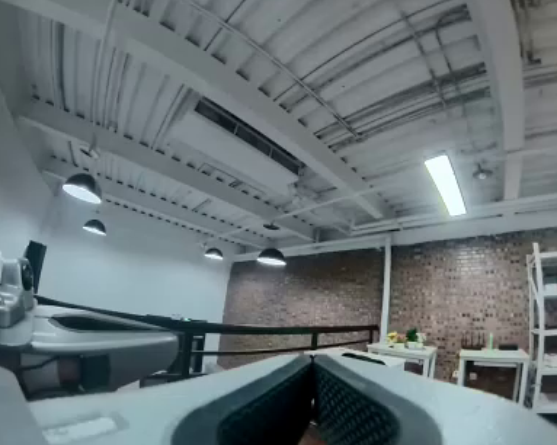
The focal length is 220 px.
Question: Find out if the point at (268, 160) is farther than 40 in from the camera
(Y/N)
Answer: Y

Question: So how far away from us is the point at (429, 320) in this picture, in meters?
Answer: Approximately 2.556 m.

